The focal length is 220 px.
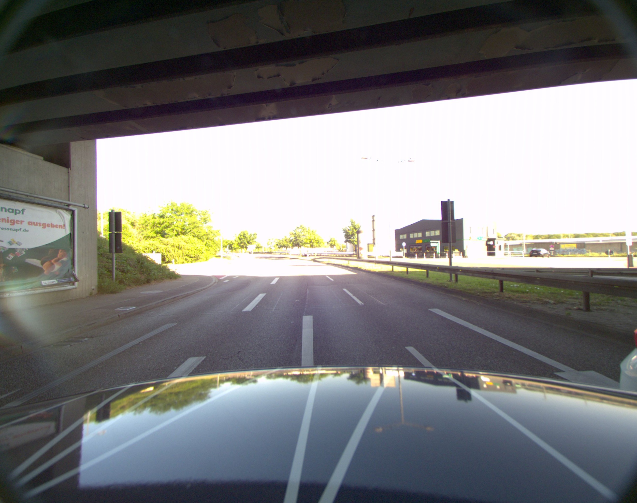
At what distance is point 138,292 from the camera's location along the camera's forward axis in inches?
387

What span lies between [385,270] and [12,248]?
1701 cm

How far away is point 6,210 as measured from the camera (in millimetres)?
5975

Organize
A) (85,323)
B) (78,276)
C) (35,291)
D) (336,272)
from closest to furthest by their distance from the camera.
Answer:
(85,323) → (35,291) → (78,276) → (336,272)

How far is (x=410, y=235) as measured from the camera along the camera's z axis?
173 ft

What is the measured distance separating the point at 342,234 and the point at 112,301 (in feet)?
167

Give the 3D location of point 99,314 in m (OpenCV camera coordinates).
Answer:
(-6.26, 1.70, 6.34)

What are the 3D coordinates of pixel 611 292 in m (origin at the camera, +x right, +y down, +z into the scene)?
(5.13, 0.68, 3.93)

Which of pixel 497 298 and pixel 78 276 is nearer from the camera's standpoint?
pixel 497 298

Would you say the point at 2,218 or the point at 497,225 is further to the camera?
the point at 497,225

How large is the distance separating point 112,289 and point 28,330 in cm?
421

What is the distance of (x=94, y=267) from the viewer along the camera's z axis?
329 inches

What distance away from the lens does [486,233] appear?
43.6 meters

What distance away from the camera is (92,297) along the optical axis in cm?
827

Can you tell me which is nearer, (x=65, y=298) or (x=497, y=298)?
(x=497, y=298)

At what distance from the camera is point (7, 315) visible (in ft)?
19.8

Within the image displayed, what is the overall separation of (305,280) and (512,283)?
10.0 m

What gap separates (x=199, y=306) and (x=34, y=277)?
4.45m

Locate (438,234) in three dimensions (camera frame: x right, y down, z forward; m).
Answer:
(24.46, -3.95, 45.92)

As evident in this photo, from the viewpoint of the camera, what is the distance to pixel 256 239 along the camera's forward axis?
57399 mm

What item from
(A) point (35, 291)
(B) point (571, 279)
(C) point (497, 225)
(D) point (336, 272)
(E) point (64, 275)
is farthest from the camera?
(C) point (497, 225)

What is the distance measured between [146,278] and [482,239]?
51.6 metres

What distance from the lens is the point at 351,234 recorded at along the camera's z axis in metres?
55.0
